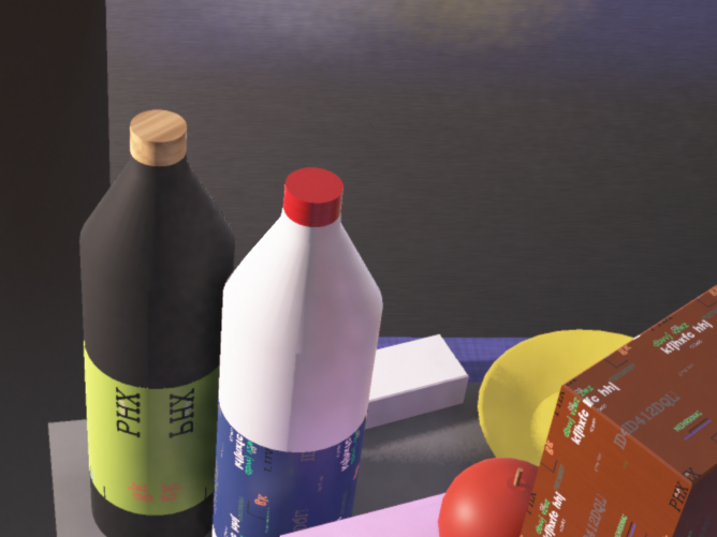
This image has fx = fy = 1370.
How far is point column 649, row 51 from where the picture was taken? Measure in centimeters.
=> 122.8 centimetres
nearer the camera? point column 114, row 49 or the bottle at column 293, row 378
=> the bottle at column 293, row 378
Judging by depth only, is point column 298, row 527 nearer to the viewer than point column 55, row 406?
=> yes
